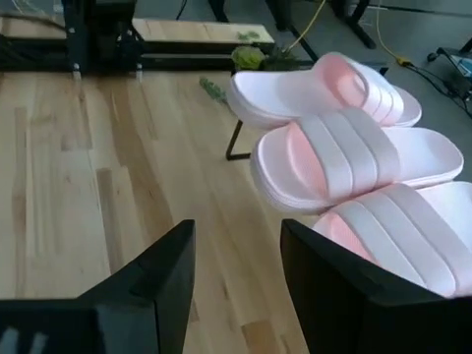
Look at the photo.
Sideways, where's the strap seen at (x=342, y=153) compared to the fingertips? I need it in cm. Number only. Use signs: + is left.
-10.4
Tell me how much farther the gripper must advance to line up with the strap seen at (x=342, y=153). I need it in cm. Number only.
17.5
